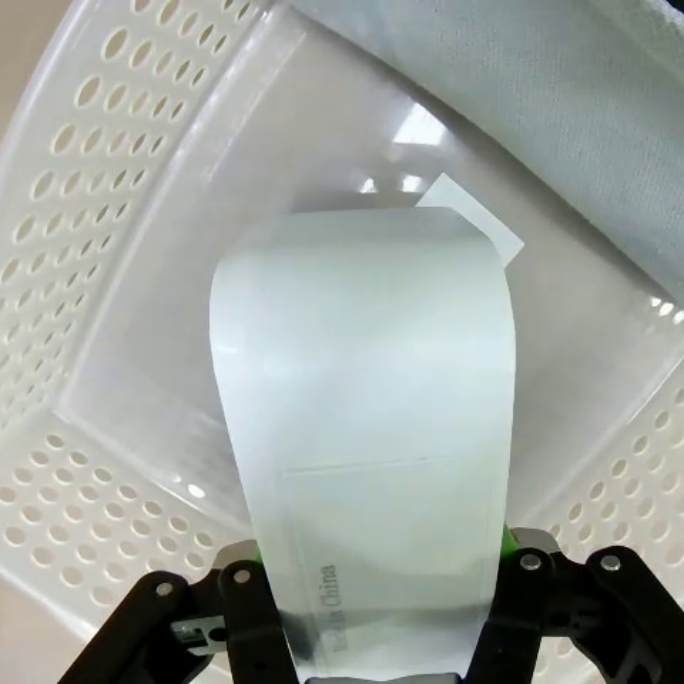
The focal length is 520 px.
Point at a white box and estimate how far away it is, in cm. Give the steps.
Pixel: (364, 426)
Edge pixels: (235, 451), (511, 435)
Apparent span = sqrt((511 - 235)^2 + (451 - 435)^2) = 276 px
True span: about 4.3 cm
Distance from the camera = focal length * true span / apparent span = 520 * 4.3 / 276 = 8.1 cm
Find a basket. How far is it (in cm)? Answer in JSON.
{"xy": [43, 284], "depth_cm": 13.6}
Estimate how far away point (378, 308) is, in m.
0.073
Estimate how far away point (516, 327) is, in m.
0.170
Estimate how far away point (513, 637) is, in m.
0.078
